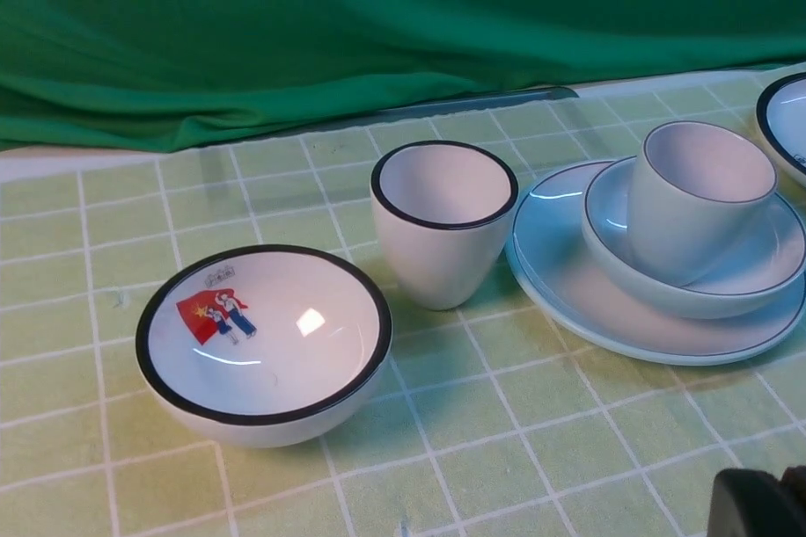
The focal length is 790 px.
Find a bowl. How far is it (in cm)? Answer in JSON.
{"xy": [263, 328], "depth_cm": 41.0}
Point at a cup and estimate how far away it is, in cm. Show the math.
Position in the image: (443, 185)
Edge pixels: (444, 141), (444, 308)
Apparent size = 308 - 141 = 167 px
Actual size ≈ 9.2 cm
Distance = focal length × actual size / apparent size = 790 × 9.2 / 167 = 43.5 cm
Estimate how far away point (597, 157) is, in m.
0.569
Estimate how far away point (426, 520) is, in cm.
35.8
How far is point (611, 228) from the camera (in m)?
0.456
